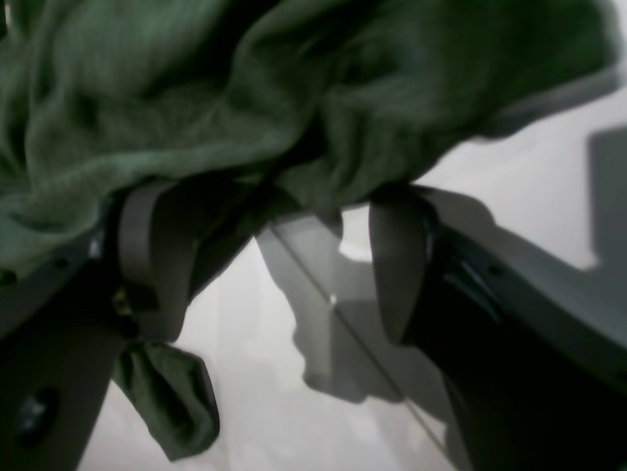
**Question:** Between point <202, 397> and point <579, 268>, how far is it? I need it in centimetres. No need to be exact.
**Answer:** 15

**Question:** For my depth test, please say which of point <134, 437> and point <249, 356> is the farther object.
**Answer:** point <134, 437>

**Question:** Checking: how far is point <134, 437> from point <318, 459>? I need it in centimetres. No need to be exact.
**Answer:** 14

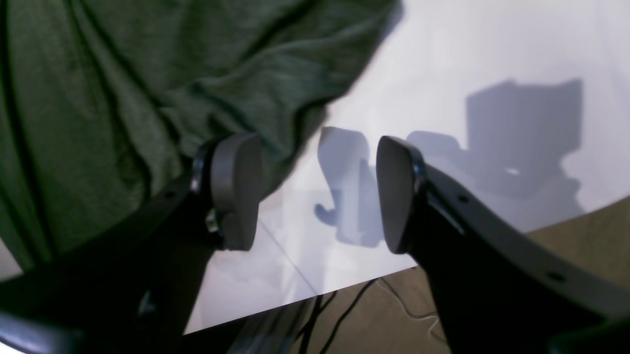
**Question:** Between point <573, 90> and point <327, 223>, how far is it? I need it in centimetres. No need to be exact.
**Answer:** 15

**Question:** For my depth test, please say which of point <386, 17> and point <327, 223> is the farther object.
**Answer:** point <327, 223>

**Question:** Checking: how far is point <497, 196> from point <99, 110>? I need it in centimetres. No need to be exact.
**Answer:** 30

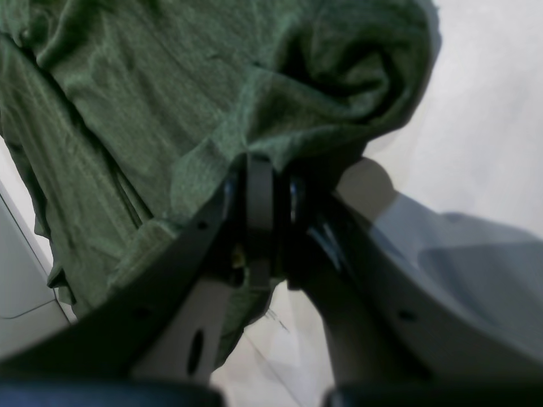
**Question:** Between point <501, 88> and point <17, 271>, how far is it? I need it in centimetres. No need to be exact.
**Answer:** 97

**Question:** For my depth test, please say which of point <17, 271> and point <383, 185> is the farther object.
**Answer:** point <17, 271>

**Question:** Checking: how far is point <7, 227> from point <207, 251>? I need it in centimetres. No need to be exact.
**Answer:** 96

